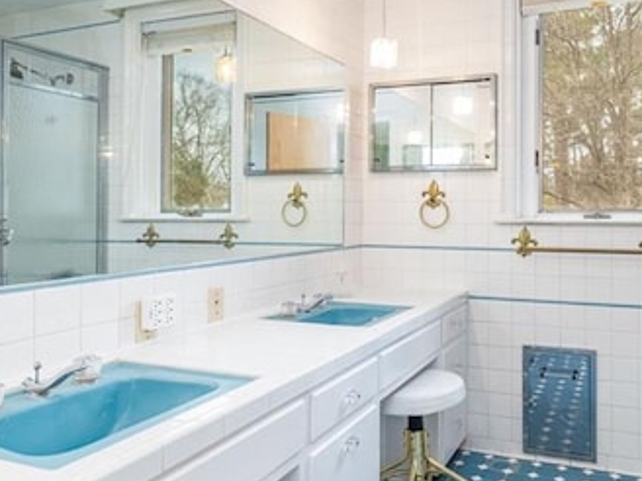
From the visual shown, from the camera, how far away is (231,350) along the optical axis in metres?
1.65

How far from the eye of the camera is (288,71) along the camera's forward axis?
7.85 feet

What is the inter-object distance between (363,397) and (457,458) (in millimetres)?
1200

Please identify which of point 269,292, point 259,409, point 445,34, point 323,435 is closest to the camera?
point 259,409

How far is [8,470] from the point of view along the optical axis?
980 mm

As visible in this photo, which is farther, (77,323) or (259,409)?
(77,323)

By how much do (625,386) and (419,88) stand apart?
5.79 ft

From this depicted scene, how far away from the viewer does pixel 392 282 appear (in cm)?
289

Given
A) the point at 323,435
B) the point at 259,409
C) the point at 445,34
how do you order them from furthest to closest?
the point at 445,34
the point at 323,435
the point at 259,409

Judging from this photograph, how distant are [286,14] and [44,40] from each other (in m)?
1.09

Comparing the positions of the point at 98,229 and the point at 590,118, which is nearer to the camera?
the point at 98,229

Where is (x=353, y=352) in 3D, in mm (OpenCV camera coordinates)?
(104, 323, 1617)

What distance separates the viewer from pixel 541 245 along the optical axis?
8.13ft

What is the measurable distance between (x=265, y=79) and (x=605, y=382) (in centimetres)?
201

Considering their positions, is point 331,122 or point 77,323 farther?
point 331,122

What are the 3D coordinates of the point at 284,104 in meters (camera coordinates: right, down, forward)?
(-0.14, -0.58, 2.40)

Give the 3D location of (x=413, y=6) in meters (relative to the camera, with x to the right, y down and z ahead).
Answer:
(0.49, -1.22, 2.79)

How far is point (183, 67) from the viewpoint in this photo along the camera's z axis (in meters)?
1.93

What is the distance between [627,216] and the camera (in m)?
2.31

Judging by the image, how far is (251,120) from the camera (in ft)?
7.32

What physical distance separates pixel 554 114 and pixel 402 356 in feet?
4.82

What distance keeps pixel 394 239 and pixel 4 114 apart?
183 centimetres

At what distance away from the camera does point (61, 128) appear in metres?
1.59
